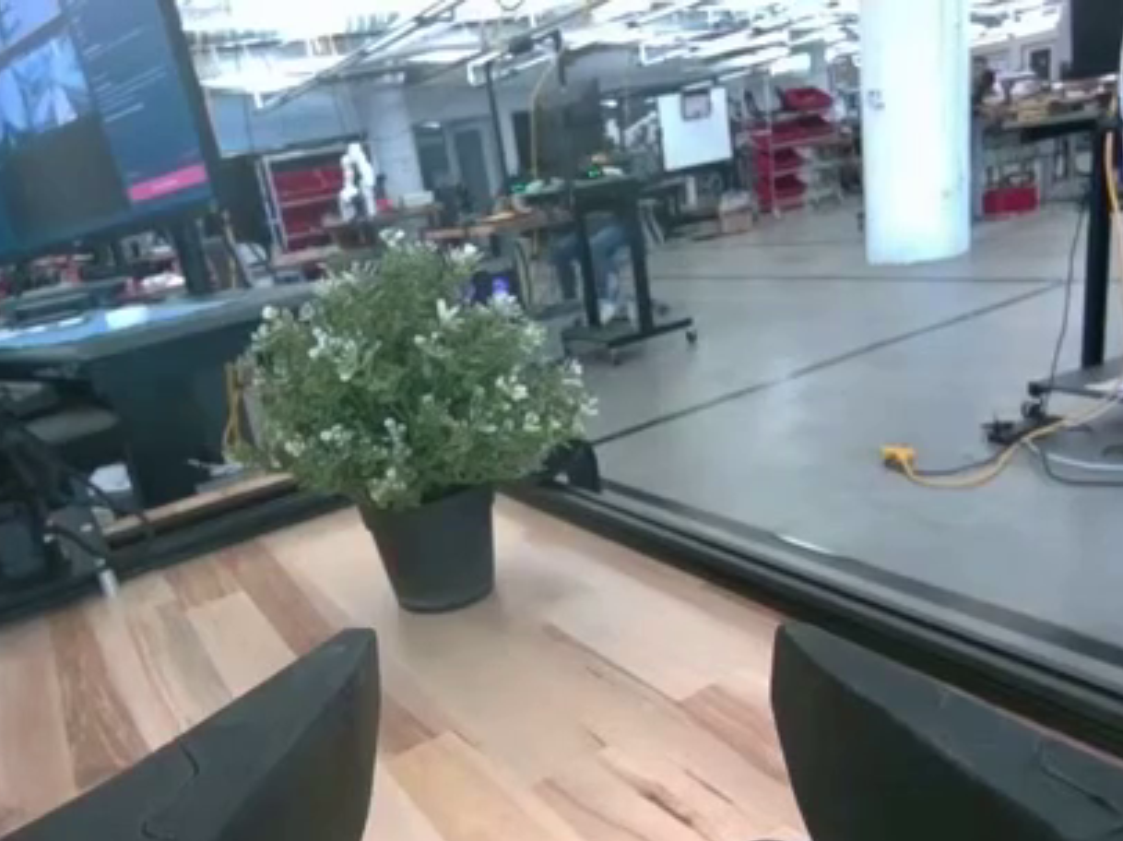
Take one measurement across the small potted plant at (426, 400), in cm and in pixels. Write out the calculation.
True size ≈ 14.8 cm
Edge pixels: (340, 493), (517, 303)
Size in pixels = √((517 - 340)² + (493 - 303)²) = 260 px
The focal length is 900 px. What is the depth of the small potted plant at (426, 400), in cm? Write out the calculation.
Depth = focal length · true size / size in pixels = 900 · 14.8 / 260 = 51.2 cm
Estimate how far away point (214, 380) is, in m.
1.143
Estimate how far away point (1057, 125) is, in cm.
268.1
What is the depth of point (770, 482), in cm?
299.2
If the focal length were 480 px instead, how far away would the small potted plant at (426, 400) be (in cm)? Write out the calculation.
Depth = focal length · true size / size in pixels = 480 · 14.8 / 260 = 27.3 cm
